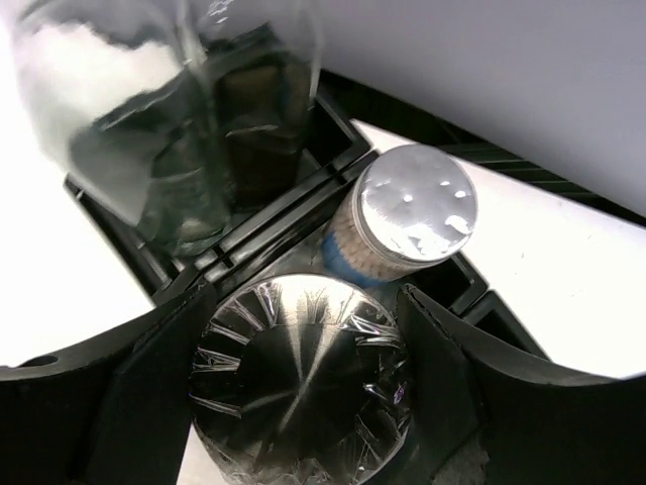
how much farther is the spot at pixel (496, 128) compared to the spot at pixel (349, 432)
Measure in inches. Leave out the unit. 10.0
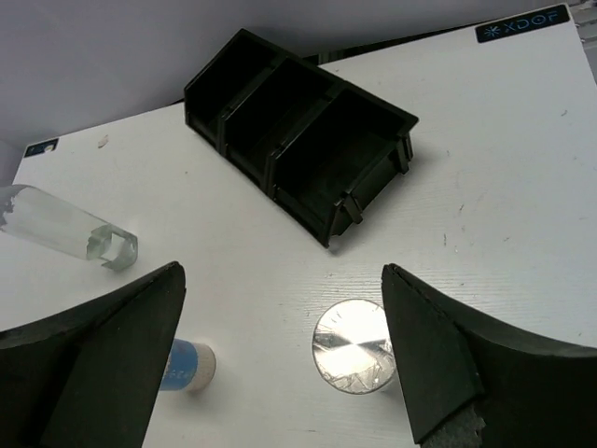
how much farther is the spot at pixel (366, 20) compared to the spot at pixel (363, 205)
Measure in inches. Leave out the unit. 3.9
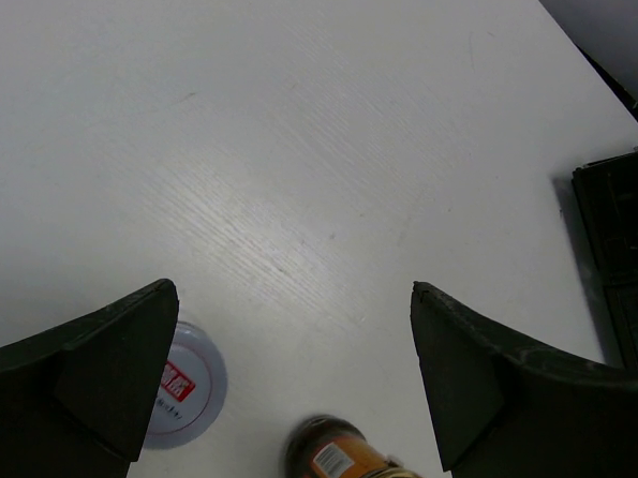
how much farther is the spot at pixel (107, 292) compared to the spot at pixel (515, 335)
Measure in inches. Leave out the unit. 7.3
